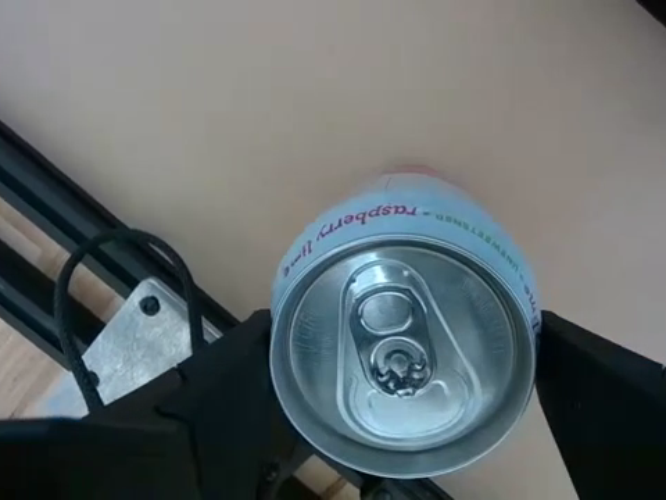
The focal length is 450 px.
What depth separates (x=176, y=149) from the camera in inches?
8.11

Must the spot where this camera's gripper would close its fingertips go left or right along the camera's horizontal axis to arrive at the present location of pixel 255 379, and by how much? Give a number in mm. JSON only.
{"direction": "left", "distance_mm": 32}

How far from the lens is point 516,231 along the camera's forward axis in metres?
0.201

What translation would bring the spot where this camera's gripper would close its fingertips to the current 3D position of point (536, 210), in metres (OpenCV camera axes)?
(0.075, -0.038, 0.090)

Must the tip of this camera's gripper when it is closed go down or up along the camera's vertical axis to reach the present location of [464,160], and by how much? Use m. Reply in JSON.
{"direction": "up", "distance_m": 0.059}

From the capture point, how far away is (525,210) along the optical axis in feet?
0.652

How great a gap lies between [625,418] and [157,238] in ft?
0.597

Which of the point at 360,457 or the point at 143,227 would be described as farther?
the point at 143,227

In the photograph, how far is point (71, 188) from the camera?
0.205 metres

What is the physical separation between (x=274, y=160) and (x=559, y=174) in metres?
0.127

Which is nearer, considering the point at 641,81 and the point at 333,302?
the point at 333,302

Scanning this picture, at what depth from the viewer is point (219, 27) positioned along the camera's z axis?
0.191 metres

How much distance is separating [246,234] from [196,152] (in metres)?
0.042

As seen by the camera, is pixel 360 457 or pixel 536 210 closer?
pixel 360 457

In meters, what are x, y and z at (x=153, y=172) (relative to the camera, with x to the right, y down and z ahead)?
(-0.081, -0.035, 0.210)

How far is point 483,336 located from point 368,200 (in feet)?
0.124

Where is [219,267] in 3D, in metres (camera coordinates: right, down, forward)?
(-0.054, 0.008, 0.219)

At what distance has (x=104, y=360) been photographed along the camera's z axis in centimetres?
20.9

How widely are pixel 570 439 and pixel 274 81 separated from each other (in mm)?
171

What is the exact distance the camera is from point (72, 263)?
198mm

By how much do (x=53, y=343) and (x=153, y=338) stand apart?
0.153 feet

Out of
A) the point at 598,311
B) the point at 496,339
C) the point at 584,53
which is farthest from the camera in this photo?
the point at 598,311

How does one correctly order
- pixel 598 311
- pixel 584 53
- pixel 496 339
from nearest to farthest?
pixel 496 339
pixel 584 53
pixel 598 311

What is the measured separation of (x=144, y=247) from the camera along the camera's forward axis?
205 mm

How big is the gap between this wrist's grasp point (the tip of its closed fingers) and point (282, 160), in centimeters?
11.8

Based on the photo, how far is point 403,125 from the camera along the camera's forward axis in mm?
193

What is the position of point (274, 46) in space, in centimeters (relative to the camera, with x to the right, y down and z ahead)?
(-2.4, -8.5, 19.0)
